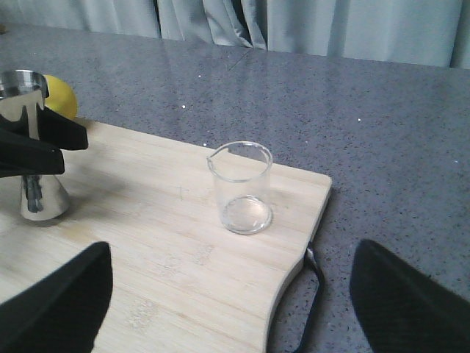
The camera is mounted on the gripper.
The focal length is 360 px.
(1) Specify the displacement of the fingertips to the lemon, resolved along the gripper's left-right, up-down and forward-back axes. Roughly is fine.
Solution: 19 cm left; 0 cm up; 30 cm forward
